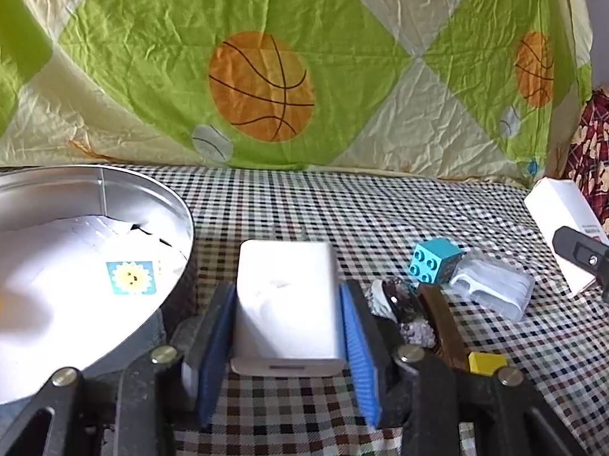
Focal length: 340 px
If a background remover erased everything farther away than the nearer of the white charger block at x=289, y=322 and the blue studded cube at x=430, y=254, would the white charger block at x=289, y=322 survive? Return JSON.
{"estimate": "yes"}
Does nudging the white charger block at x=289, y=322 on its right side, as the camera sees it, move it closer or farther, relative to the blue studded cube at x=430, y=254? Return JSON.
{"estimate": "farther"}
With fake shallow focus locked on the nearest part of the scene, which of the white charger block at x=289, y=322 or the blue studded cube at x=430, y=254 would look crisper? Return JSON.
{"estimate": "the white charger block"}
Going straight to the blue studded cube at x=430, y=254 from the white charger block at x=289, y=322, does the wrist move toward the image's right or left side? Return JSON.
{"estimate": "right"}
